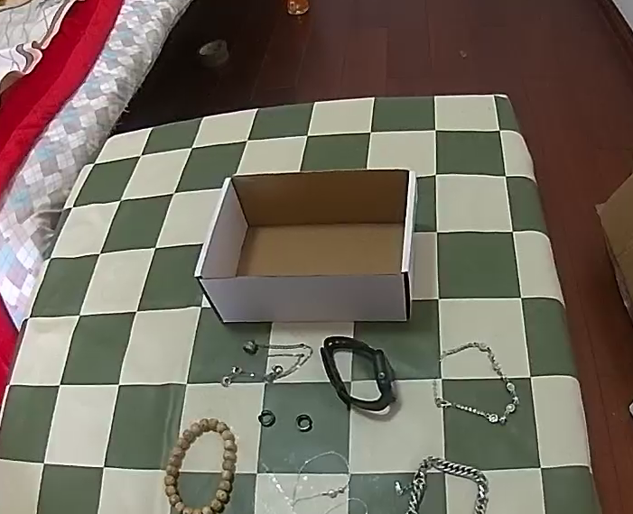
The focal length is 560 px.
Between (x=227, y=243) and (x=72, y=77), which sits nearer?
(x=227, y=243)

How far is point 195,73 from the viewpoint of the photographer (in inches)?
67.37

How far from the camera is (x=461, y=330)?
481mm

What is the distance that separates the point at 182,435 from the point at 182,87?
1420 millimetres

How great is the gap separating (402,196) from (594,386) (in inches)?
23.25

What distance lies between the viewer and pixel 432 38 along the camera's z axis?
1.645 m

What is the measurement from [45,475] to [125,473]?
0.322 ft

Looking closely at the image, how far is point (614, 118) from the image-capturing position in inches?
51.67

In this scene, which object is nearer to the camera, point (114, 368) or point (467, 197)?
point (114, 368)

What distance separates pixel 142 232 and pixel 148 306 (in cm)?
11.0

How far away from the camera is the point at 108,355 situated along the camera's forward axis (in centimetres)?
53.7

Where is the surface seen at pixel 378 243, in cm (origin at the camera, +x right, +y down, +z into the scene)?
(6.2, -1.4, 55.6)

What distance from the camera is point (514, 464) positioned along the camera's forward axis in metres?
0.397

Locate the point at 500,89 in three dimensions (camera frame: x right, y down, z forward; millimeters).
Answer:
(474, -476, 1431)

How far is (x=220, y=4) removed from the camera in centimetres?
203.2

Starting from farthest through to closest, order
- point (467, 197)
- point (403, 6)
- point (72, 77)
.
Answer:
1. point (403, 6)
2. point (72, 77)
3. point (467, 197)

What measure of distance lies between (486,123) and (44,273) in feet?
1.856

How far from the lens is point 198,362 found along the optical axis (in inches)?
20.13

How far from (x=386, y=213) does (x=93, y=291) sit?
13.12 inches

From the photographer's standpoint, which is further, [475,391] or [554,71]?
[554,71]

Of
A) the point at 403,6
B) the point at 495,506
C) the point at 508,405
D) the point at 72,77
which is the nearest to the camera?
the point at 495,506

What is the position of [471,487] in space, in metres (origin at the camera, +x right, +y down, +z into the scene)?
(0.116, 0.178, 0.393)

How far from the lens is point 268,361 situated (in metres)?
0.498
